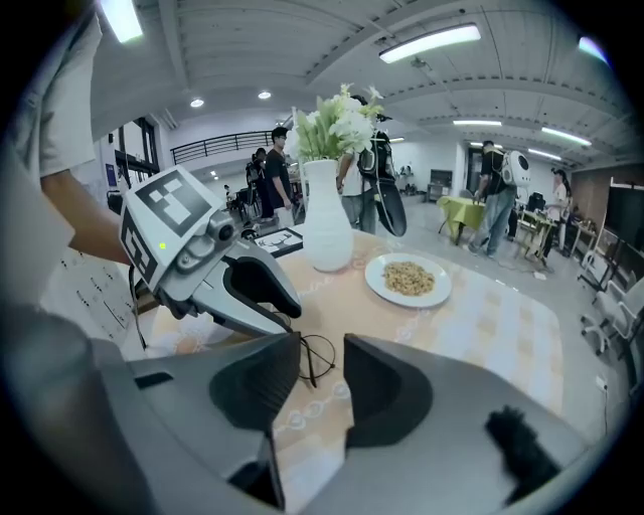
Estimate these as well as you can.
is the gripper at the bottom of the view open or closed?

it's open, with a gap between its two dark fingertips.

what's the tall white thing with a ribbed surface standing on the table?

a vase

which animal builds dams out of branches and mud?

beavers build dams out of branches and mud.

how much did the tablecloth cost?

i can't tell what the tablecloth cost from a photo.

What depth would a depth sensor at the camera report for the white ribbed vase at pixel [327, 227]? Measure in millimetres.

255

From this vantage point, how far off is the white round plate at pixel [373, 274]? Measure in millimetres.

268

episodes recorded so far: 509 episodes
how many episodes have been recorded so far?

509 episodes have been recorded so far.

